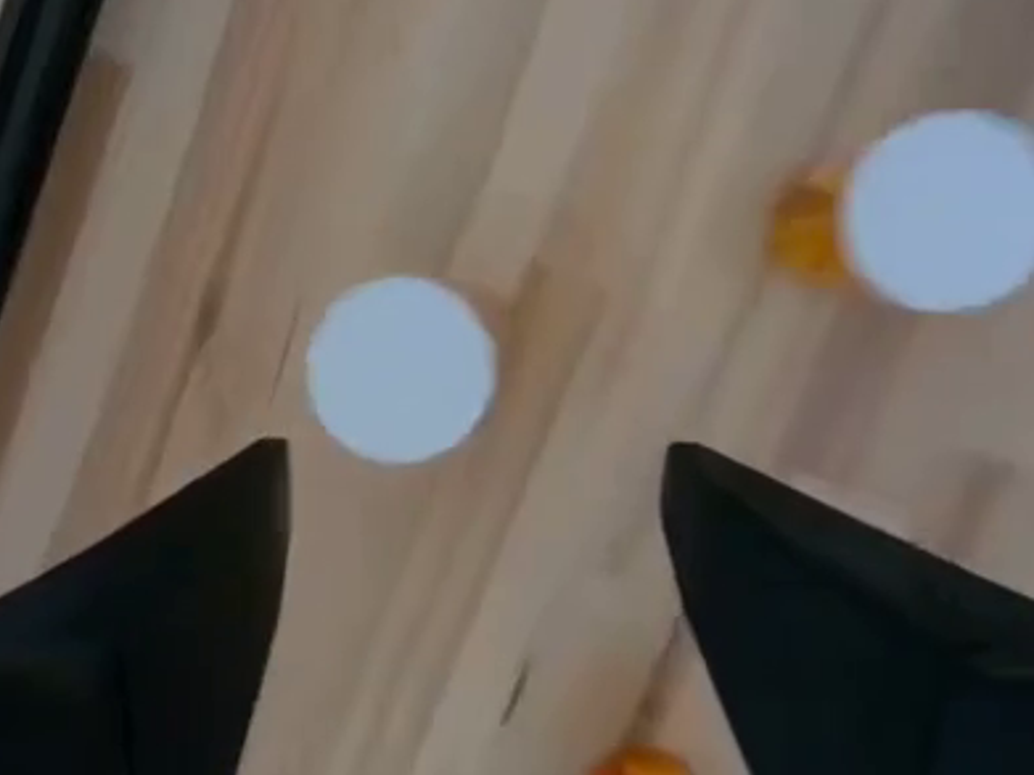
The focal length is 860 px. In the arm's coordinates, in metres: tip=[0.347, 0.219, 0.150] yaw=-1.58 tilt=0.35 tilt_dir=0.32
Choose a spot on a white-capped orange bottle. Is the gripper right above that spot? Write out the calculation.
White-capped orange bottle: pixel (397, 371)
Spot straight below the gripper: (510, 388)
Gap right in the picture ≈ -0.026 m
Gap up in the picture ≈ 0.009 m
Picture right, in the arm's axes = (cos(yaw), sin(yaw)) = (cos(-1.58), sin(-1.58)) = (-0.009, -1.000)
Picture up, in the arm's axes = (-sin(yaw), cos(yaw)) = (1.000, -0.009)
Move = gap right · picture right + gap up · picture up = -0.026 · (-0.009, -1.000) + 0.009 · (1.000, -0.009) = (0.009, 0.026) m
New position = tip + move = (0.347, 0.219) + (0.009, 0.026) = (0.356, 0.245) m
Length of the move = √(0.009² + 0.026²) = 0.028 m
Lined up (within 0.02 m)? 0.028 ≥ 0.02, so no
